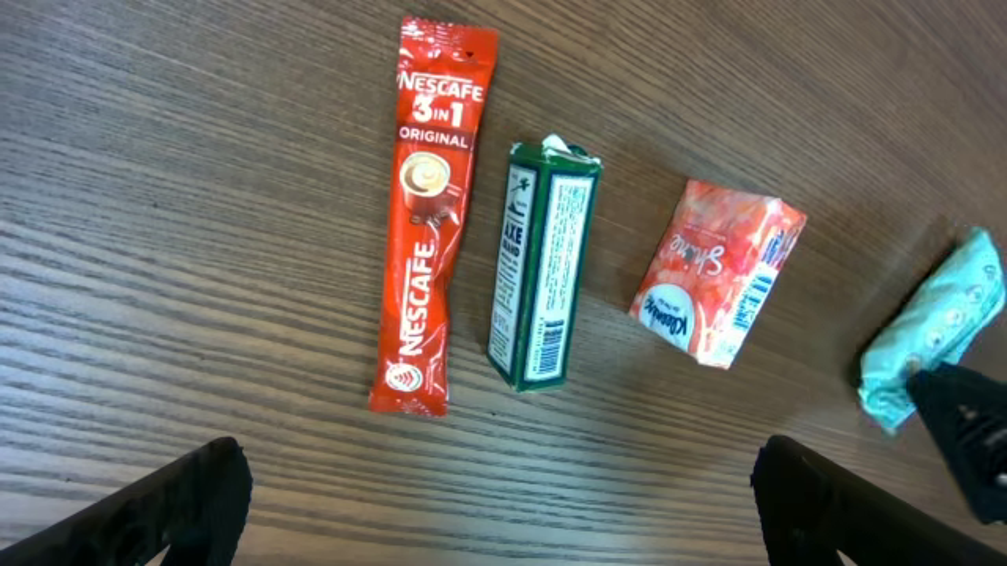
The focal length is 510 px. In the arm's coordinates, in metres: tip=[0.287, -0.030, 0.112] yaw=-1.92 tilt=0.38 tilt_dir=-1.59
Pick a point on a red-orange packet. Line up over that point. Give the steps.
Red-orange packet: pixel (446, 49)
Where the gripper would land: (397, 278)
Gap right in the picture ≈ 0.022 m
Gap up in the picture ≈ 0.083 m
Picture right, in the arm's axes = (cos(yaw), sin(yaw)) = (cos(-1.92), sin(-1.92)) = (-0.342, -0.940)
Picture up, in the arm's axes = (-sin(yaw), cos(yaw)) = (0.940, -0.342)
Move = gap right × picture right + gap up × picture up = 0.022 × (-0.342, -0.940) + 0.083 × (0.940, -0.342) = (0.070, -0.049) m
New position = tip + move = (0.287, -0.030) + (0.070, -0.049) = (0.357, -0.079) m
Length of the move = √(0.070² + (-0.049)²) = 0.085 m
Lined up before moving (within 0.02 m)? 0.085 ≥ 0.02, so no
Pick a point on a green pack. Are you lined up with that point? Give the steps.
Green pack: pixel (554, 173)
Where the gripper would land: (397, 278)
Gap right in the picture ≈ 0.054 m
Gap up in the picture ≈ 0.041 m
Picture right, in the arm's axes = (cos(yaw), sin(yaw)) = (cos(-1.92), sin(-1.92)) = (-0.342, -0.940)
Picture up, in the arm's axes = (-sin(yaw), cos(yaw)) = (0.940, -0.342)
Move = gap right × picture right + gap up × picture up = 0.054 × (-0.342, -0.940) + 0.041 × (0.940, -0.342) = (0.020, -0.065) m
New position = tip + move = (0.287, -0.030) + (0.020, -0.065) = (0.307, -0.095) m
Length of the move = √(0.020² + (-0.065)²) = 0.068 m
Lined up (within 0.02 m)? 0.068 ≥ 0.02, so no
